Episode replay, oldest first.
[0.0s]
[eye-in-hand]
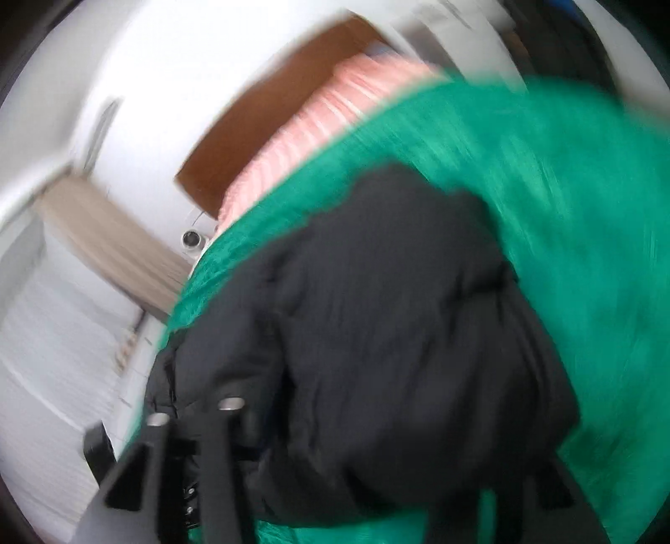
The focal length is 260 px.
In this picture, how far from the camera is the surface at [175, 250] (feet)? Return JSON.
{"result_ft": 8.0}
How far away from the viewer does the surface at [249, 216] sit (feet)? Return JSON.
{"result_ft": 3.2}
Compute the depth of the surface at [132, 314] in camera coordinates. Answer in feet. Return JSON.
{"result_ft": 7.1}
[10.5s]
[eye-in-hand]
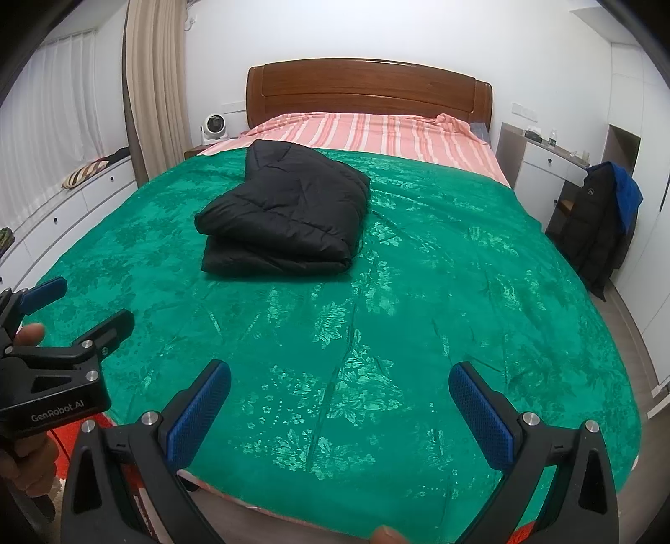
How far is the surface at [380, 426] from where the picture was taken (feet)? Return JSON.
{"result_ft": 0.8}
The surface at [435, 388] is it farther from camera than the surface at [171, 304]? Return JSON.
{"result": false}
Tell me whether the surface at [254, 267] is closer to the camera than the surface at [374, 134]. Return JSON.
{"result": true}
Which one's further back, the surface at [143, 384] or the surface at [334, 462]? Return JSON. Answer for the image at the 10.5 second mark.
{"result": "surface at [143, 384]"}
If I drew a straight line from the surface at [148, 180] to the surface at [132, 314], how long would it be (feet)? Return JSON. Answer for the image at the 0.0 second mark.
{"result_ft": 4.7}
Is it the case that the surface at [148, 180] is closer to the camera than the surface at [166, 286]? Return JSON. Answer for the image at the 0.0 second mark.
{"result": true}
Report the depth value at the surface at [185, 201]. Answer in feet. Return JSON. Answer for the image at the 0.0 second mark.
{"result_ft": 6.5}
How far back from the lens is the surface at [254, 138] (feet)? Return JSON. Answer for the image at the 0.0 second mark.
{"result_ft": 5.0}
